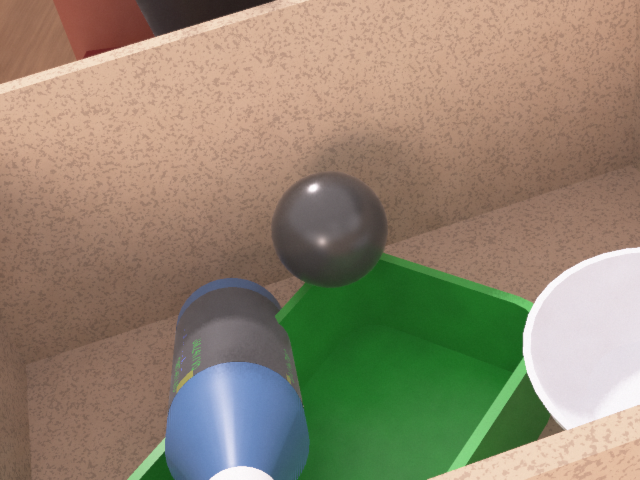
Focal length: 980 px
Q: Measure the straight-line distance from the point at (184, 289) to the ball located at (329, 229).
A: approximately 14.4 centimetres
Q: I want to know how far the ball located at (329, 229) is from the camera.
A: approximately 44.6 centimetres
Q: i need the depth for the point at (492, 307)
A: approximately 46.4 centimetres
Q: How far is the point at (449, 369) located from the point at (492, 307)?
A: approximately 5.0 centimetres
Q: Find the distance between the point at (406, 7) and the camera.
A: approximately 49.0 centimetres
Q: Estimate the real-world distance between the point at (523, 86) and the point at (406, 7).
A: approximately 9.0 centimetres
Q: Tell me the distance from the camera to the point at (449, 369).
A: approximately 49.7 centimetres
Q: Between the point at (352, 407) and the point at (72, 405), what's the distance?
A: approximately 15.7 centimetres
